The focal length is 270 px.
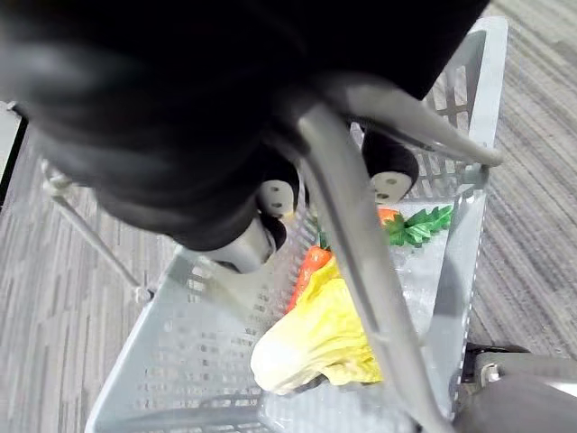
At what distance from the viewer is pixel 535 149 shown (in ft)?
1.96

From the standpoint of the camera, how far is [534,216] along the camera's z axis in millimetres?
533

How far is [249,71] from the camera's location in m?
0.05

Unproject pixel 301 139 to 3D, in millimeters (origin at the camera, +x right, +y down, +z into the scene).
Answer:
(4, -19, 60)

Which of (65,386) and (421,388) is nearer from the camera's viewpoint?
(421,388)

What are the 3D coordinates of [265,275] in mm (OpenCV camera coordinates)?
(-20, 59, 337)

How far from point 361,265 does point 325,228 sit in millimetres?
12

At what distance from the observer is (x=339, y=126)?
0.195 feet

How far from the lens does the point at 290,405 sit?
338 millimetres

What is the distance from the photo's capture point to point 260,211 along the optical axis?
0.11 m

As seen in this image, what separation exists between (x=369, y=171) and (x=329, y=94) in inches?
1.67

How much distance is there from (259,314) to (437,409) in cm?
24.0

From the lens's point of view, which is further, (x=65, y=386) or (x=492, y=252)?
(x=65, y=386)

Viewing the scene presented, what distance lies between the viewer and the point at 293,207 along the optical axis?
0.348 feet

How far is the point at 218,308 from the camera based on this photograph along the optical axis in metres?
0.28

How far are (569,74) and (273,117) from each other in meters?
0.99

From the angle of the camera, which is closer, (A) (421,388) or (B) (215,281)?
(A) (421,388)

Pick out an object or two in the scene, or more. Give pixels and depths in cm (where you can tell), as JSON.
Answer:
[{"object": "carrot", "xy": [310, 266]}, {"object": "handle", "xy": [361, 271], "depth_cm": 6.8}, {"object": "pale napa cabbage", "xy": [315, 339]}]
